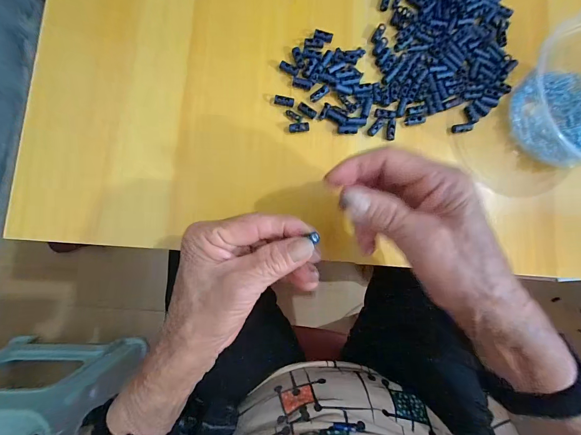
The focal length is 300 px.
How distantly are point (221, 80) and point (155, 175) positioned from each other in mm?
106

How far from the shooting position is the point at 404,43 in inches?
11.44

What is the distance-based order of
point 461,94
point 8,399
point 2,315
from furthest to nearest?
point 2,315 → point 8,399 → point 461,94

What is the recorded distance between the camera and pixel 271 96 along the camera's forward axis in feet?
0.907

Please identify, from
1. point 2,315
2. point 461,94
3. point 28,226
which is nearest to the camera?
point 28,226

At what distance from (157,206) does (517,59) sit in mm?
377

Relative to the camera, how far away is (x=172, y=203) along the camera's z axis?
25.9 cm

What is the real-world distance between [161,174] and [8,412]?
67.0 centimetres

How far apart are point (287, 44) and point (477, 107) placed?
0.195 m

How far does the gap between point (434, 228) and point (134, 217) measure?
0.233 metres

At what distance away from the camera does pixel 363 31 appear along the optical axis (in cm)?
29.1

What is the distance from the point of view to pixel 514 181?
11.94 inches

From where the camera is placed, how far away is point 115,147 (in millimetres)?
260

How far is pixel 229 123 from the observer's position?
27.0 cm

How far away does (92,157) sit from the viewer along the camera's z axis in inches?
10.18

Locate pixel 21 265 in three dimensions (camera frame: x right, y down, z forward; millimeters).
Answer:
(-719, 129, 792)

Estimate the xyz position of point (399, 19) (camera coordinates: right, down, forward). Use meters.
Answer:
(0.108, -0.197, 0.294)

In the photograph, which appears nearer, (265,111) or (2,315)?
(265,111)

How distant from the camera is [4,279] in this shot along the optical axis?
29.72 inches

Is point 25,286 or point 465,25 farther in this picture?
point 25,286

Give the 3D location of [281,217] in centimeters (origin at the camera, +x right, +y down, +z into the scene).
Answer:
(-0.6, 0.0, 19.8)

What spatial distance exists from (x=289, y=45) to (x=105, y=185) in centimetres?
21.3
